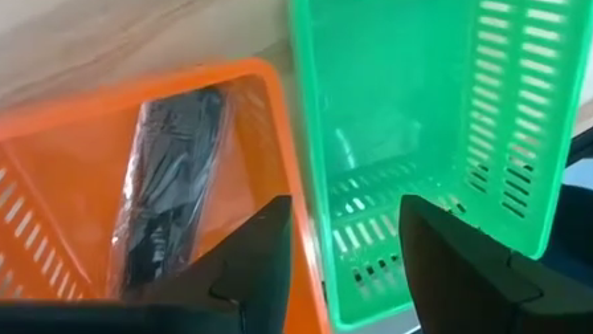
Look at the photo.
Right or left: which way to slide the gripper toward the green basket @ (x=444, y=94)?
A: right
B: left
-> A
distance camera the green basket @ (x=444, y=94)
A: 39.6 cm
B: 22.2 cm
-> B
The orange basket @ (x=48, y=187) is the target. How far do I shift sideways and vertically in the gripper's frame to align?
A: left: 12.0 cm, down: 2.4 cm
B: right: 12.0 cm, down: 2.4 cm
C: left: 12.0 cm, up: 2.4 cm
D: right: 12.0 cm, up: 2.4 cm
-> A
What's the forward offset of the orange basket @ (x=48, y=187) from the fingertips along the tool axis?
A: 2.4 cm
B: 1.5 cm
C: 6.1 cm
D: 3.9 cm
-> C
